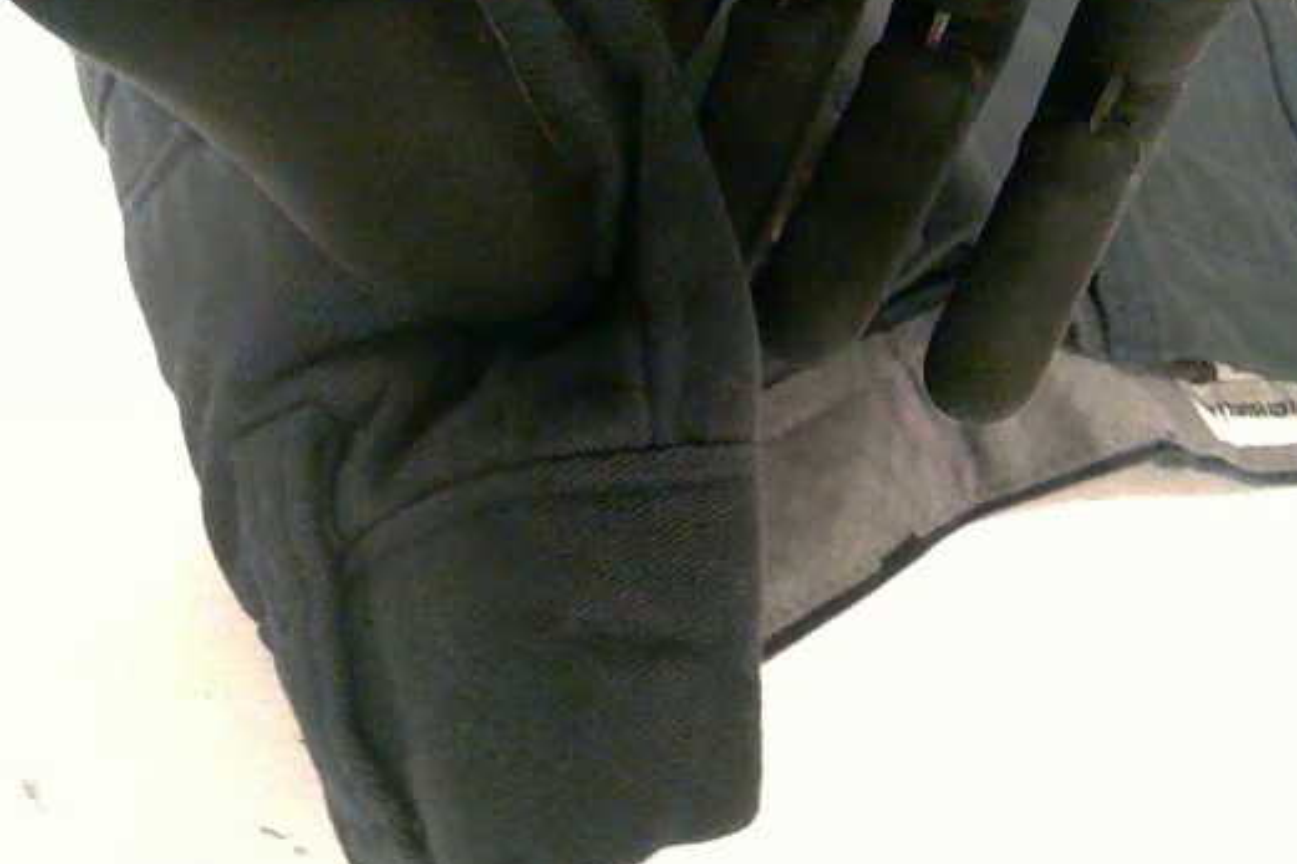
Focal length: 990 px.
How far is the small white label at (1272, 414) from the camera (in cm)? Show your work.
True span: about 1.6 cm
Edges: (1265, 447), (1279, 383)
Span in the image = sqrt((1279 - 1265)^2 + (447 - 383)^2) = 66 px
Distance from the camera = focal length * true span / span in the image = 990 * 1.6 / 66 = 24.0 cm
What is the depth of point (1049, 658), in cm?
19.6
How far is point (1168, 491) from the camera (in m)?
0.22
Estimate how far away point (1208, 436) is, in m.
0.23
